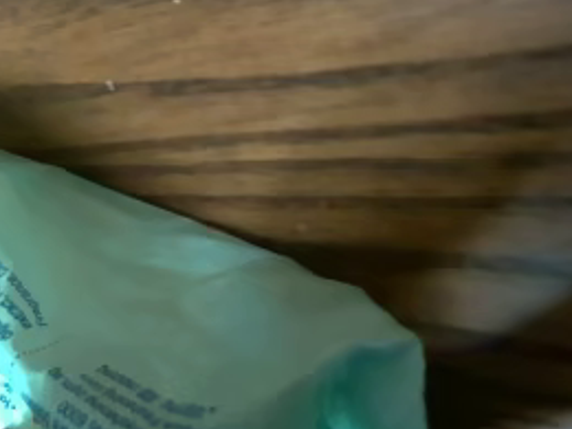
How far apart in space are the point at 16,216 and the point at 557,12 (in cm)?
6.8

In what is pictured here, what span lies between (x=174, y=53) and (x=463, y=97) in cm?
3.7

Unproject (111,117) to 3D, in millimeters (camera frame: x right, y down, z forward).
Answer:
(-26, -14, 103)

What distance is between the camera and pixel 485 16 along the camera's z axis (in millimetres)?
68

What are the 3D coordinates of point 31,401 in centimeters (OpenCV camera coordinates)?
(-3.0, 2.2, 8.1)

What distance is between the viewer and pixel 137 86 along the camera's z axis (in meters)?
0.097

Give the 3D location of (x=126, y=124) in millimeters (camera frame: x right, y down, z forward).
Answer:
(-23, -13, 102)

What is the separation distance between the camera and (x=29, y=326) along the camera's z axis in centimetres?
8.5

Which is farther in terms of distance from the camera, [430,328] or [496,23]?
[430,328]

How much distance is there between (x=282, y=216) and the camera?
0.094 meters

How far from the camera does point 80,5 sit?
9.6 centimetres

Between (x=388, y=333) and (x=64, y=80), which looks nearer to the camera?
(x=388, y=333)

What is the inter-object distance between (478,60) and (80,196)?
0.186 ft

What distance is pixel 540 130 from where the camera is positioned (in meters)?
0.070

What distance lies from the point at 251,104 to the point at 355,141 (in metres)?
0.014

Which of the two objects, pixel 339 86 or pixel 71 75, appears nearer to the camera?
pixel 339 86

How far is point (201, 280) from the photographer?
0.087 metres

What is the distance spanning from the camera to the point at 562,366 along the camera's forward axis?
8.2cm

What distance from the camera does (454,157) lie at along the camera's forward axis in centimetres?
7.6
